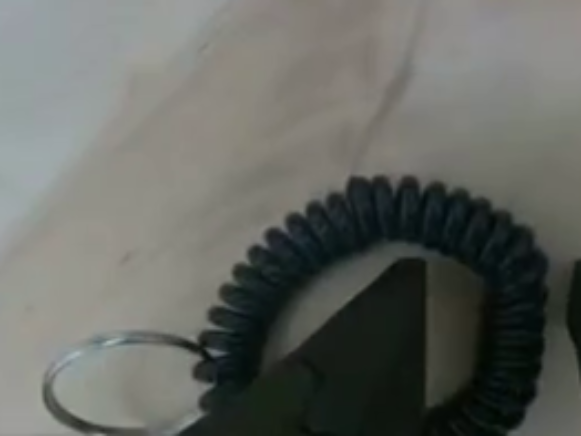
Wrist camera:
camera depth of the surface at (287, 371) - 7.3 cm
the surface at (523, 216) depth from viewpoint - 9.6 cm
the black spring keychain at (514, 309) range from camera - 9.5 cm
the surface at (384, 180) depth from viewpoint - 9.8 cm
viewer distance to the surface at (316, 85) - 10.3 cm
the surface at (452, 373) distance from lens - 10.3 cm
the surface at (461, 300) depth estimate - 10.1 cm
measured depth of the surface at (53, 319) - 11.9 cm
